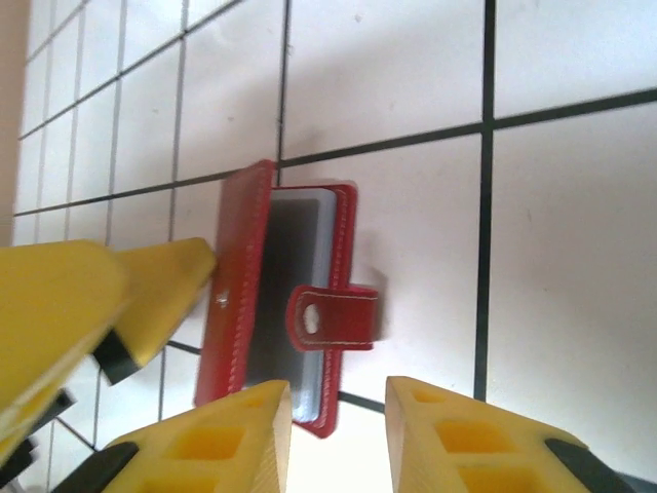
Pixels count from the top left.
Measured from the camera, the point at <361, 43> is 16.8 centimeters away.
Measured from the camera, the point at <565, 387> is 11.3 centimeters away.
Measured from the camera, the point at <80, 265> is 8.2 centimeters away.
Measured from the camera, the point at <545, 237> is 11.9 centimeters away.
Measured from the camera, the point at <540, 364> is 11.8 centimeters away.
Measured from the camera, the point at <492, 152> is 13.1 centimeters away.
